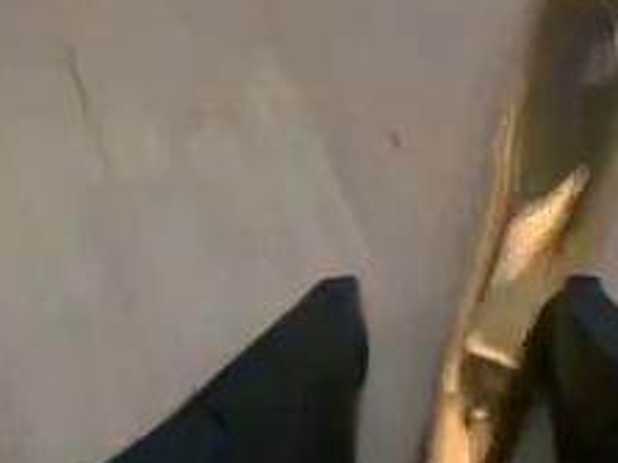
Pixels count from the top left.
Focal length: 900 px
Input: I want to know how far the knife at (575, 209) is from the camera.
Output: Its depth is about 9.6 cm.
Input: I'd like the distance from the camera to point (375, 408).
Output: I'd say 9.2 cm.
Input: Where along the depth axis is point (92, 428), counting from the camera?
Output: 9.1 cm.
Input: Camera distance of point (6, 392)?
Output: Somewhere near 9.3 cm.
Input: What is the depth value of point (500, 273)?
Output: The camera is 9.5 cm from point (500, 273).
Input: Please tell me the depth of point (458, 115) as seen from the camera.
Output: The depth is 10.3 cm.
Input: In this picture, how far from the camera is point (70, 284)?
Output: Its depth is about 9.7 cm.
